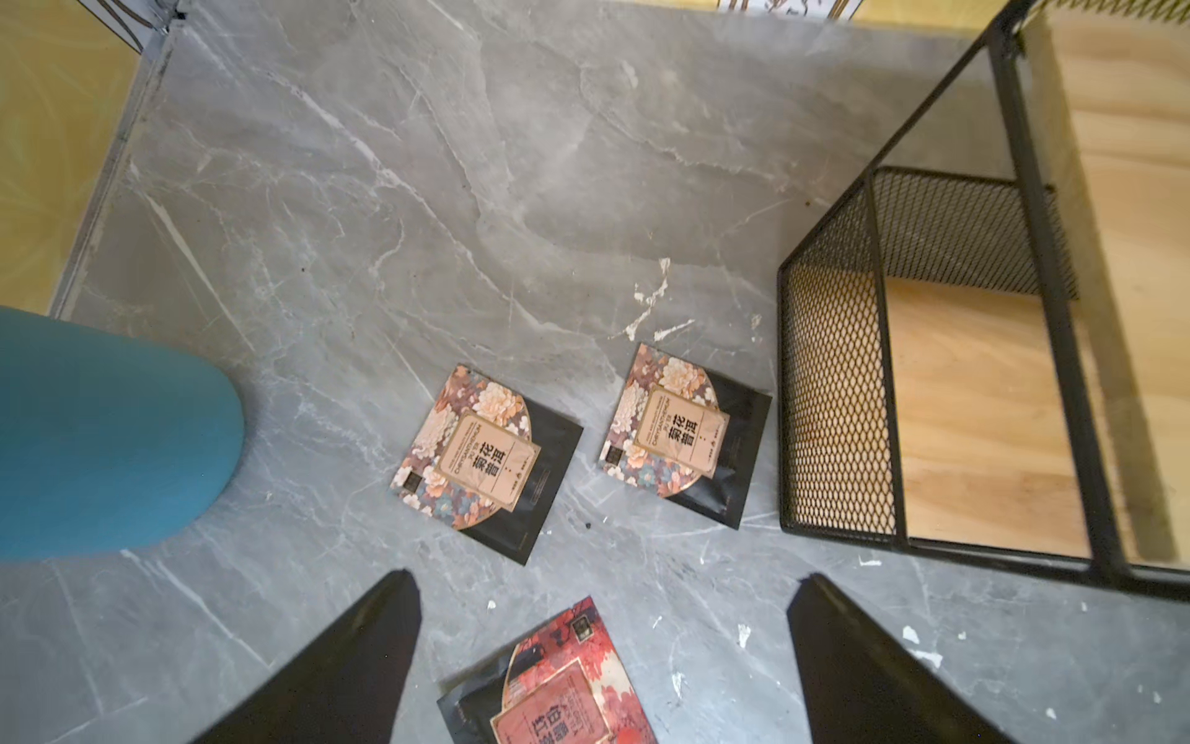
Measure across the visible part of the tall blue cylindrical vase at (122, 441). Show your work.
Physical size ≈ 9.4 cm
Opposite edges: (122, 336), (122, 547)
Size in the image = 547 - 336 = 211 px
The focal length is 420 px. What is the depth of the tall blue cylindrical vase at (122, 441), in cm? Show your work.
Depth = focal length × physical size / size in the image = 420 × 9.4 / 211 = 18.7 cm
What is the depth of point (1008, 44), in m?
0.13
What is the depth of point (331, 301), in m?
0.26
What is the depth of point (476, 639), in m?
0.22
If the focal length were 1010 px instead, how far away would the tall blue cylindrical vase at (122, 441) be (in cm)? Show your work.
Depth = focal length × physical size / size in the image = 1010 × 9.4 / 211 = 45.0 cm
